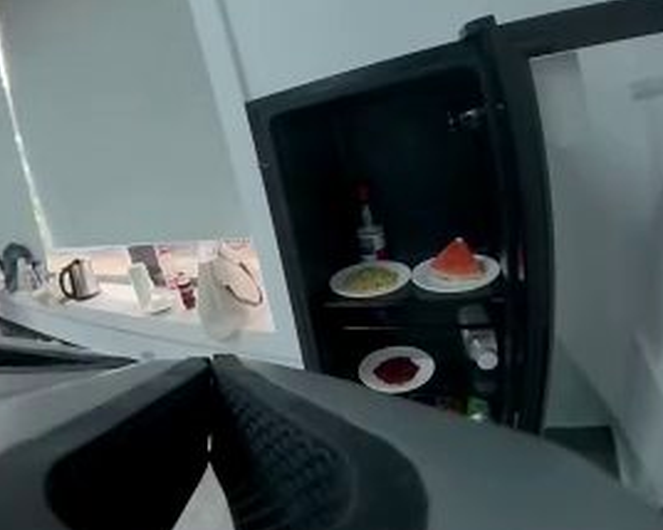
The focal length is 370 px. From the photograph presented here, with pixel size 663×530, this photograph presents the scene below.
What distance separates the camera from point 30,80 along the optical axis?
1450 mm

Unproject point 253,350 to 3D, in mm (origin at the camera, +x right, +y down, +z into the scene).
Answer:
(-249, 290, 1257)

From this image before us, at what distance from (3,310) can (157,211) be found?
181.0 centimetres

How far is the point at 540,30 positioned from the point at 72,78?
6.081 feet

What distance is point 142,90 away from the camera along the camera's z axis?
4.012 ft

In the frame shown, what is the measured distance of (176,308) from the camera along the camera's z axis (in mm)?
1454

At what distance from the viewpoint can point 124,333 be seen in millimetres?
1463

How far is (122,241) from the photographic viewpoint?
1611 mm

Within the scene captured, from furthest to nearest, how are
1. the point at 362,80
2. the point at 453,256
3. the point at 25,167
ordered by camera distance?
the point at 25,167 > the point at 453,256 > the point at 362,80

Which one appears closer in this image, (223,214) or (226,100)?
(226,100)

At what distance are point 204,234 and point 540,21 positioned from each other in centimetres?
128.3

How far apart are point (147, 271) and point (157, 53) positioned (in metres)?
0.951

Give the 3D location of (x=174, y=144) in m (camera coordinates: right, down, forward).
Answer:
(-0.584, -0.447, 1.277)

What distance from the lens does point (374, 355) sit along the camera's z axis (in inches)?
33.55

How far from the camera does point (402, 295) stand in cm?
67.3

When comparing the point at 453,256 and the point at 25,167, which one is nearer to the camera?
the point at 453,256

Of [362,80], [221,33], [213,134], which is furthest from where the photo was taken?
[213,134]

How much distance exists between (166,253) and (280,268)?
71.4 cm

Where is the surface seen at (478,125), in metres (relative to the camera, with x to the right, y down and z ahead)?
(0.211, -0.182, 0.505)

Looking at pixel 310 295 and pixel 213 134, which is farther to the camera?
pixel 213 134

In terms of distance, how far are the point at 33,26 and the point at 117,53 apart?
80.6 cm

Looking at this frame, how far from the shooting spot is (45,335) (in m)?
1.842

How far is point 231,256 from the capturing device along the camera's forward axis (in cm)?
129.7
